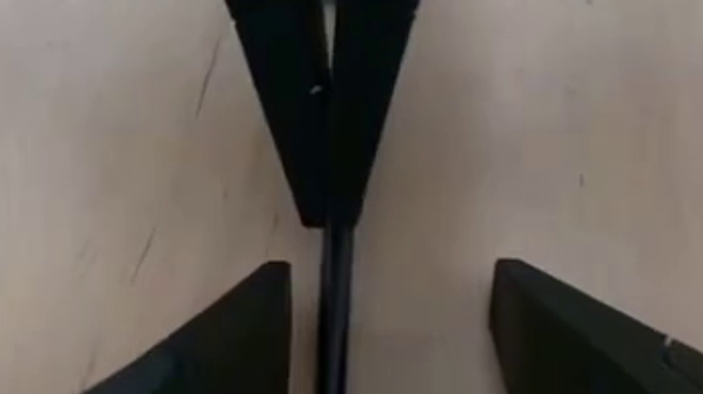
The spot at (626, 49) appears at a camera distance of 11.4 cm.
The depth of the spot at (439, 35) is 12.2 cm.
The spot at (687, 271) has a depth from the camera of 9.7 cm.
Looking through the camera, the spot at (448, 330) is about 9.7 cm away.
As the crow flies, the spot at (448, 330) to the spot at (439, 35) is 5.6 cm.
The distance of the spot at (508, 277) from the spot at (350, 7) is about 4.6 cm.
